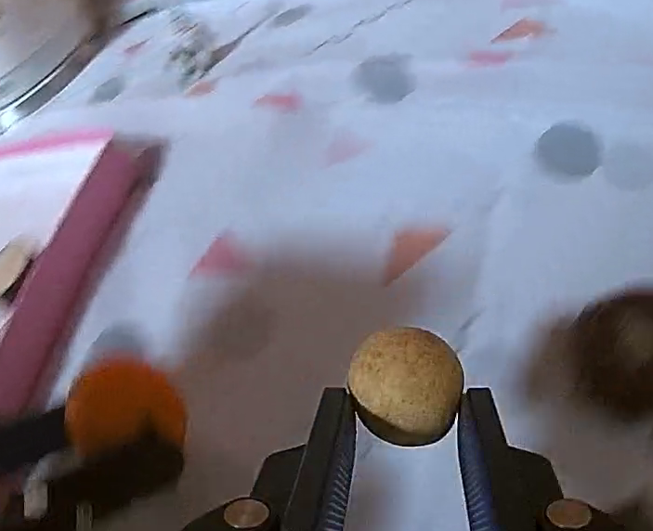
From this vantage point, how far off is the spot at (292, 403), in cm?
20
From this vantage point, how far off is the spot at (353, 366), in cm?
12
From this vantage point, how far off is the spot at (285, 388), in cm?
21
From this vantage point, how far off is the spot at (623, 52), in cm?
26
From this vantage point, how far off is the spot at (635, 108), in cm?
23
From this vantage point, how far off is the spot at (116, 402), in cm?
16
